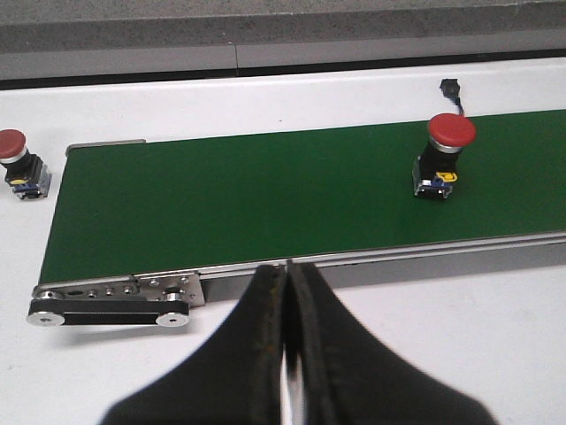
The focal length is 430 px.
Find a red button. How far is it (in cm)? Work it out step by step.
Location: (453, 130)
Endpoints: (429, 130), (475, 130)
Apparent size = 475 - 429 = 46 px
Physical size ≈ 3.6 cm
Depth = focal length × physical size / apparent size = 430 × 3.6 / 46 = 33.7 cm
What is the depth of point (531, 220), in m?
0.39
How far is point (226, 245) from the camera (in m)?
0.37
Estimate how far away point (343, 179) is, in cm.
41.8
